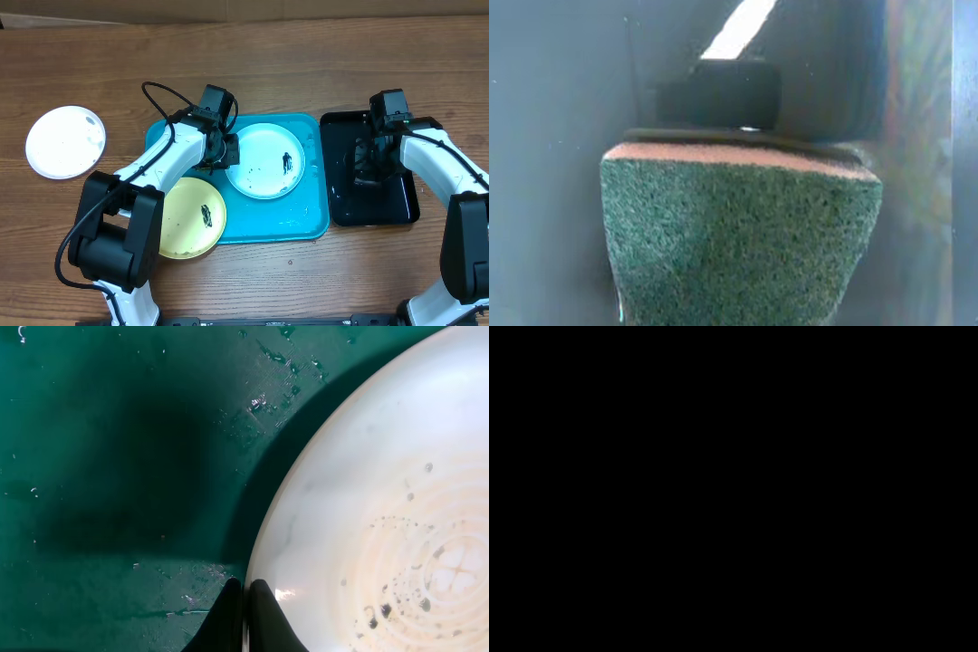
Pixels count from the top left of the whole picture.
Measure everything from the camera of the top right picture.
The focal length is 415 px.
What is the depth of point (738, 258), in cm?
8.0
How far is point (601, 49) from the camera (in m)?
0.095
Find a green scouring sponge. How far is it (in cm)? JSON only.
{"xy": [735, 271], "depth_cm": 8.1}
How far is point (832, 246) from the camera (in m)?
0.081
